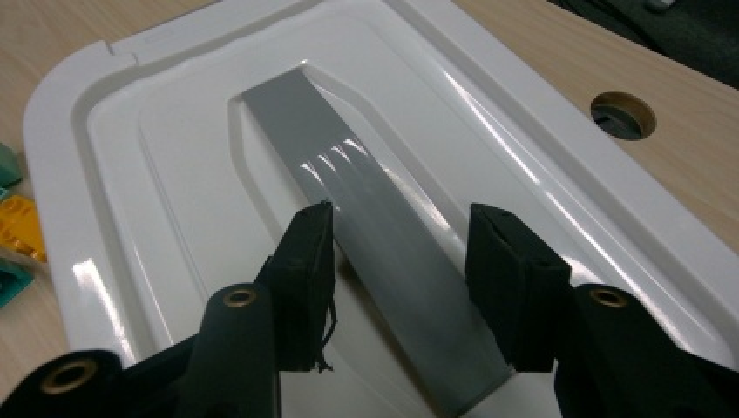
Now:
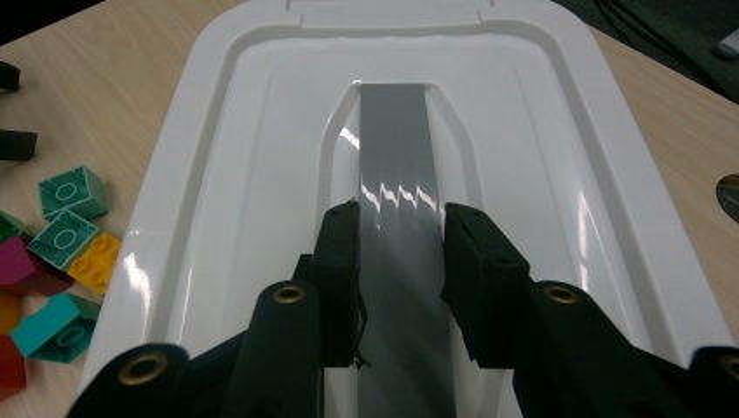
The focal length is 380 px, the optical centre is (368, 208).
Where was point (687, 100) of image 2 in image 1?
[569, 31]
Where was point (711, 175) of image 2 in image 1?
[587, 94]
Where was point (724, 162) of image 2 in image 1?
[598, 83]
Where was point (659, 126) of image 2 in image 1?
[544, 55]
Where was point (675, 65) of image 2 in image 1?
[611, 21]
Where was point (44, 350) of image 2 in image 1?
out of view
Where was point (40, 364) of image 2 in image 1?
out of view
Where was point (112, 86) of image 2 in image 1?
[19, 63]
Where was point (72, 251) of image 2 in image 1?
out of view
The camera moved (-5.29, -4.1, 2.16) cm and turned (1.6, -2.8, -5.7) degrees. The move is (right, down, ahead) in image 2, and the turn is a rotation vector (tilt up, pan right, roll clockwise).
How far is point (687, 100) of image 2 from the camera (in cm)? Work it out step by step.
In image 1: (569, 31)
Lens distortion: small
Without the rotation = (569, 31) rotated by (-1.6, 2.8, 5.7) degrees = (607, 61)
Parallax in x = 607 − 687 = -80 px
Pixels from centre = 607 − 368 = 239 px
Depth = (focal length × move right − pixels from centre × move ahead) ÷ parallax = (380 × (-5.29) − 239 × 2.16) ÷ (-80) = (-2010.2 − 516.24) ÷ (-80) = -2526.44 ÷ (-80) = 31.6 cm
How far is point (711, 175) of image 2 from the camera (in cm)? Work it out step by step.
In image 1: (587, 94)
Lens distortion: small
Without the rotation = (587, 94) rotated by (-1.6, 2.8, 5.7) degrees = (621, 126)
Parallax in x = 621 − 711 = -90 px
Pixels from centre = 621 − 368 = 253 px
Depth = (focal length × move right − pixels from centre × move ahead) ÷ parallax = (380 × (-5.29) − 253 × 2.16) ÷ (-90) = (-2010.2 − 546.48) ÷ (-90) = -2556.68 ÷ (-90) = 28.4 cm
